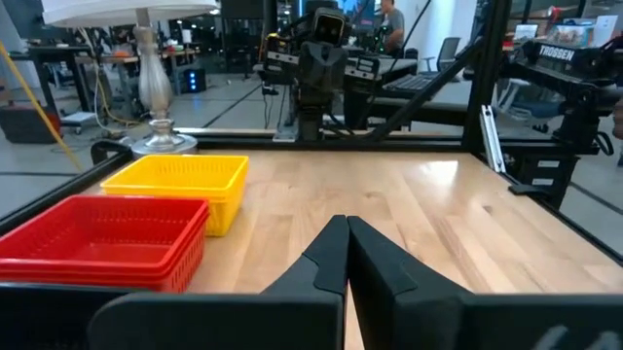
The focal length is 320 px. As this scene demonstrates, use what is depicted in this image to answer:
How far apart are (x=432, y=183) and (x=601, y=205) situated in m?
2.454

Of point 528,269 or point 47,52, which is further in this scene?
point 47,52

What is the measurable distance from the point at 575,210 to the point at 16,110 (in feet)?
17.245

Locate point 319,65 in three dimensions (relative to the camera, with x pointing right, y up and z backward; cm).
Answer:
(0.8, 15.8, -44.3)

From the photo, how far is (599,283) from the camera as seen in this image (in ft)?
1.039

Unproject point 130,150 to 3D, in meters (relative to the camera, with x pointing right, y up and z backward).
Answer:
(-0.356, 0.054, -0.609)

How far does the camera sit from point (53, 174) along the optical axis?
273.6 cm

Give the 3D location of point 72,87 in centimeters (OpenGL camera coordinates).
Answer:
(-321.2, 119.9, -414.8)

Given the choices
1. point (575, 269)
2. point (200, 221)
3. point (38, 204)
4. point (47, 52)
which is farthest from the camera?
point (47, 52)

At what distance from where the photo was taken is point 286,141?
70.4 centimetres

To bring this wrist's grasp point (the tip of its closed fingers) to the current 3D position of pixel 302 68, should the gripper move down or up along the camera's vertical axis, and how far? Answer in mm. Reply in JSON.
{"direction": "up", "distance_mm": 185}

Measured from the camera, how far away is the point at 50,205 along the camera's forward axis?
0.445 m

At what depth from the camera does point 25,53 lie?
3.503 meters

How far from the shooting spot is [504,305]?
0.114ft

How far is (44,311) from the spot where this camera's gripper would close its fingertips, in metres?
0.231

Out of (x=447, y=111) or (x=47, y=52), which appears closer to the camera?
(x=447, y=111)

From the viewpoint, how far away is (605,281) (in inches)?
12.59

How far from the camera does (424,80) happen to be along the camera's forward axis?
3.574ft

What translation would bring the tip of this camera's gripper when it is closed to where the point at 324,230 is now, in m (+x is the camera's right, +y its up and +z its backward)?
(-0.007, 0.004, 0.018)

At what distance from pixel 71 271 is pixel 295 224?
0.244 metres

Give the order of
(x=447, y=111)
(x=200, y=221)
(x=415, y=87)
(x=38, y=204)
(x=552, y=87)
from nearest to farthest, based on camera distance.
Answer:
(x=200, y=221) → (x=38, y=204) → (x=552, y=87) → (x=447, y=111) → (x=415, y=87)

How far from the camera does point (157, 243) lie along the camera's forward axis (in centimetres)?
34.3

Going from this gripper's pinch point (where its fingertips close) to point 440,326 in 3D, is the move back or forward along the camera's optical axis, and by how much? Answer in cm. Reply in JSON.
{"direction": "back", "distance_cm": 6.8}

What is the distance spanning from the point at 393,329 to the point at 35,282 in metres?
0.292

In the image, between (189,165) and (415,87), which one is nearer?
(189,165)

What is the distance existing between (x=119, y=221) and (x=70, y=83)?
197.97 inches

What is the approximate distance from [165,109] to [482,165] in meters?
0.625
